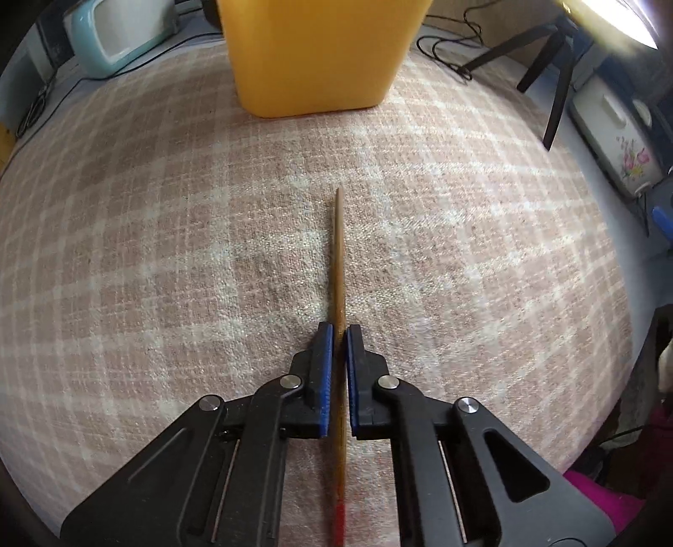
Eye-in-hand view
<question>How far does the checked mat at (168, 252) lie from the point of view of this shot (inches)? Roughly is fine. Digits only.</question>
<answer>5</answer>
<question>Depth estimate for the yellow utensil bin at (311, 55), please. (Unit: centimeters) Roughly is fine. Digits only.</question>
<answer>11</answer>
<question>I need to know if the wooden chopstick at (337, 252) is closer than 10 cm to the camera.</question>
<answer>nope</answer>
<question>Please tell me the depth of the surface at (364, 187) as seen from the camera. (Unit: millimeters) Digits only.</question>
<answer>155</answer>
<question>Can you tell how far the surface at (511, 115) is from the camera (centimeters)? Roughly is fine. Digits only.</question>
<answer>23</answer>
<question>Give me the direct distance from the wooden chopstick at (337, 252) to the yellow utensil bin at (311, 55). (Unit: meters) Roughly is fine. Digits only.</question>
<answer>0.12</answer>
